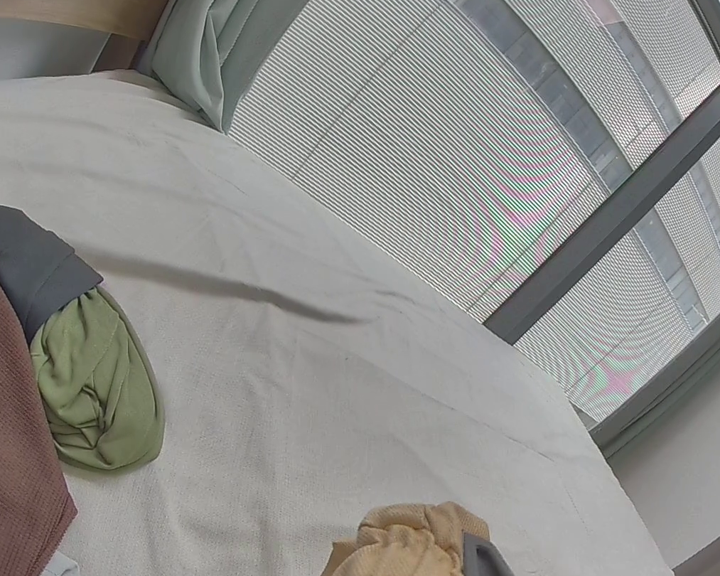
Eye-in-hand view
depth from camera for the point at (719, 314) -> roughly 53.3 inches
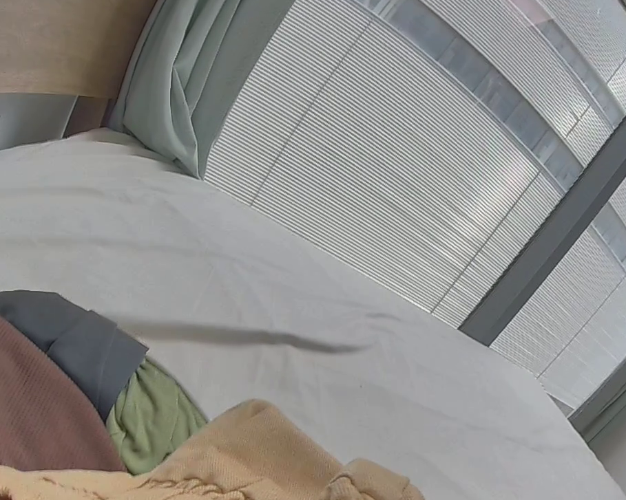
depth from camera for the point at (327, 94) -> roughly 45.0 inches
